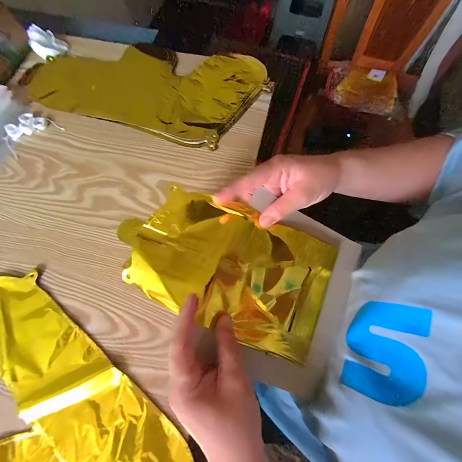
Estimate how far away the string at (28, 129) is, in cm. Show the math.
Opposite edges: (5, 149), (53, 120)
Physical size ≈ 9.8 cm
Apparent size = sqrt((53 - 5)^2 + (149 - 120)^2) = 56 px
Focal length ≈ 220 px
Depth = focal length * physical size / apparent size = 220 * 9.8 / 56 = 38.5 cm
